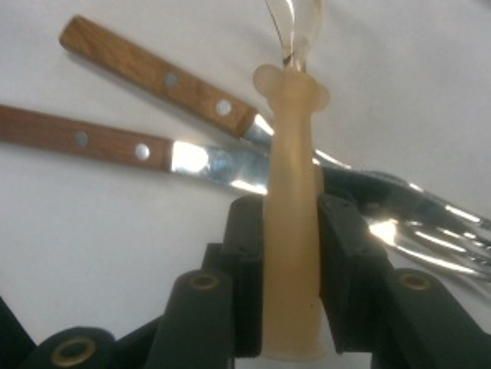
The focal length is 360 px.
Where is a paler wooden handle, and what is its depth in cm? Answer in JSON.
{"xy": [88, 40], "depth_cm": 15.3}
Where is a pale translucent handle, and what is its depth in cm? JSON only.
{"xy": [293, 91], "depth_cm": 9.1}
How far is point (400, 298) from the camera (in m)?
0.062
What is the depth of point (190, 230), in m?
0.138
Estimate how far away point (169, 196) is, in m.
0.142
